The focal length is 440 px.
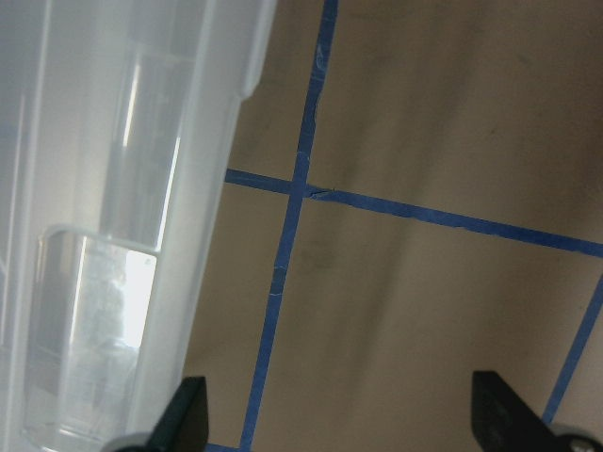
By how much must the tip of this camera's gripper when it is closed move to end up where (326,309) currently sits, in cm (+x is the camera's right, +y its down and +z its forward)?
(0.6, 0.7, 17.8)

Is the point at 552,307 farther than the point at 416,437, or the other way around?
the point at 416,437

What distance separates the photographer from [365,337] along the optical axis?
34.4 cm

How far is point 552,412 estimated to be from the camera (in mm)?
357

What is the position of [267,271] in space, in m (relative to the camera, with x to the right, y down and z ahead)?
(-0.028, 0.035, 0.332)

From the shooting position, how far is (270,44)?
28.9 centimetres

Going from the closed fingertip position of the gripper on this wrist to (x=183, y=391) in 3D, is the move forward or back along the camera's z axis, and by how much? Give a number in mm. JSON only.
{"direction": "back", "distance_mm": 27}

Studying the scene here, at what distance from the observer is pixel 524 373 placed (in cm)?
34.8

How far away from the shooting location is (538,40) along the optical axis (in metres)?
0.28

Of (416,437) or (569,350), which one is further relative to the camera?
(416,437)

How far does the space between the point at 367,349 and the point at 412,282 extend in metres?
0.07

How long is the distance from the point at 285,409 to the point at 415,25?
306mm

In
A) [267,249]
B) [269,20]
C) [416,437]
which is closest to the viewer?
[269,20]

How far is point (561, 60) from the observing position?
11.25 inches

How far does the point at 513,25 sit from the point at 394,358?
252mm

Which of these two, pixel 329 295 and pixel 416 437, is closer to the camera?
pixel 329 295

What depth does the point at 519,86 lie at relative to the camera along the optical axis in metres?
0.29

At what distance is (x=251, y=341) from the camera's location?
348mm

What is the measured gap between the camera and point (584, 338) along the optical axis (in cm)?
33.8

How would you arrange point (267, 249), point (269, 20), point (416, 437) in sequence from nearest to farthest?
1. point (269, 20)
2. point (267, 249)
3. point (416, 437)

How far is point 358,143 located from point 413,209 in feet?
0.20

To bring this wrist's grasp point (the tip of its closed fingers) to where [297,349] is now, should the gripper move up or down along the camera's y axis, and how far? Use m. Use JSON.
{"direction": "down", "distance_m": 0.041}

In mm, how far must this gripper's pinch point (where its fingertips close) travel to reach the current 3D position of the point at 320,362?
198

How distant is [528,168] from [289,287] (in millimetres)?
191

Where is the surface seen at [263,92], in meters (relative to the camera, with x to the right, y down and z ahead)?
(-0.027, -0.090, 0.297)

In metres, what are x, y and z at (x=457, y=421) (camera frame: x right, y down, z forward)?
(0.128, 0.162, 0.363)

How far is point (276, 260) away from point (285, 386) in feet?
0.36
